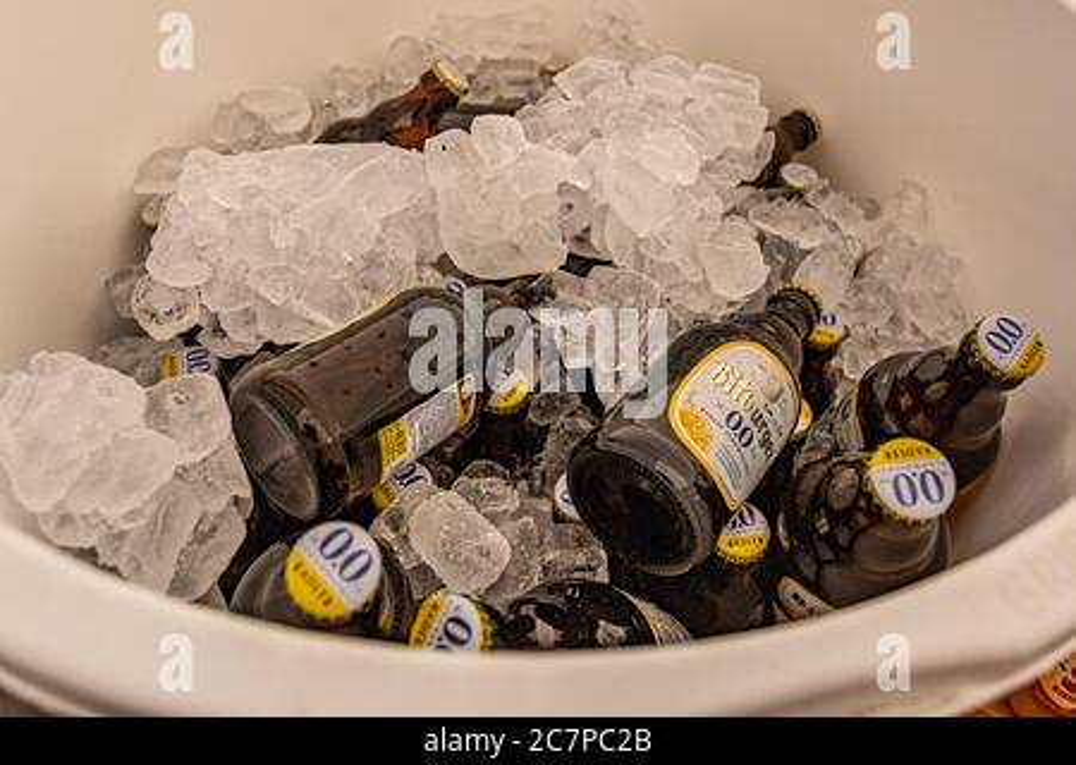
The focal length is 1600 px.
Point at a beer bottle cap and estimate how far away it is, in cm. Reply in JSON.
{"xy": [333, 572], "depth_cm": 49.2}
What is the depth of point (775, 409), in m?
0.583
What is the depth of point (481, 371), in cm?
61.0
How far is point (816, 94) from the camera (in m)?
0.727
